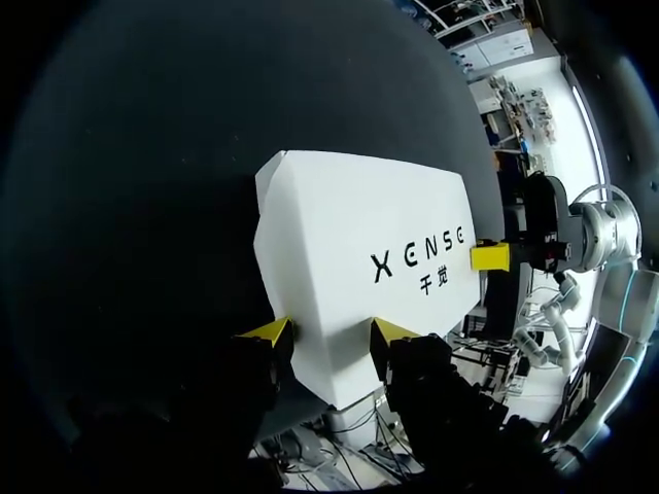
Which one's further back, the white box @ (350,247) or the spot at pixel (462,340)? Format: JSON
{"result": "spot at pixel (462,340)"}
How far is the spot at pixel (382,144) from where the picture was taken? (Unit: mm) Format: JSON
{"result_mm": 187}
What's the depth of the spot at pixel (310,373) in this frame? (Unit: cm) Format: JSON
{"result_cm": 11.2}
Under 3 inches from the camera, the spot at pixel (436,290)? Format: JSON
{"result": false}
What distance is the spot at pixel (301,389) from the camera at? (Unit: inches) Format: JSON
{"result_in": 5.2}
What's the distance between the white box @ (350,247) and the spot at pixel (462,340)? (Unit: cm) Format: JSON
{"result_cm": 178.2}
